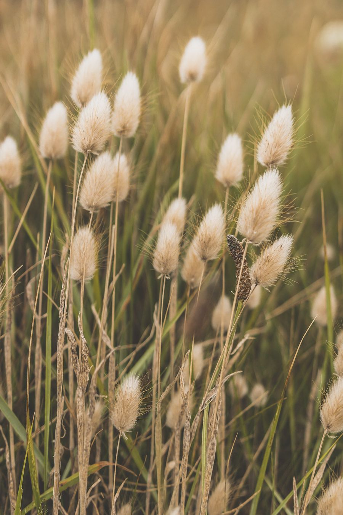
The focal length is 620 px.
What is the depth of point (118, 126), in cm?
30.1
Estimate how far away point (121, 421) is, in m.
0.274
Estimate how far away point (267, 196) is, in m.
0.260
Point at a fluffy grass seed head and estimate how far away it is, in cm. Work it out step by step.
Pixel: (261, 208)
Endpoints: (250, 242), (275, 168)
Span in the image = sqrt((275 - 250)^2 + (242 - 168)^2) = 78 px
Real span: about 3.3 cm
Distance from the camera = focal length * real span / span in the image = 620 * 3.3 / 78 = 26.2 cm
